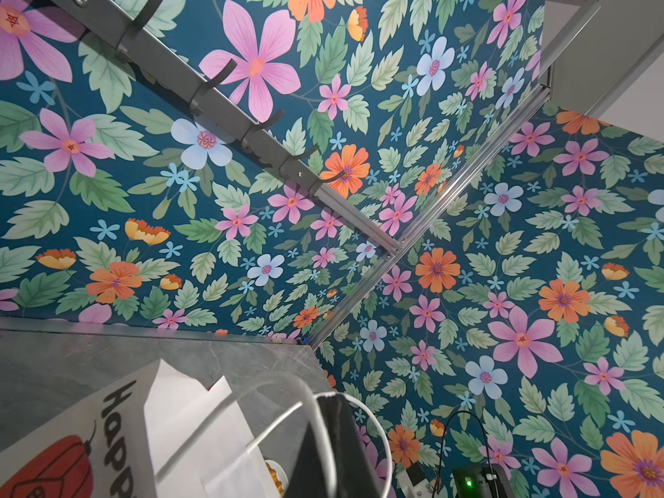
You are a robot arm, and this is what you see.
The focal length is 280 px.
The point at column 178, row 238 has a depth from the camera of 0.471 m.
The point at column 565, row 443 has a depth from the camera of 0.546 m.
The point at column 76, row 296 has a depth from the camera of 0.433 m.
The point at column 374, row 28 has a depth from the camera of 0.420 m.
The point at column 464, row 411 has a depth from the camera of 0.650 m.
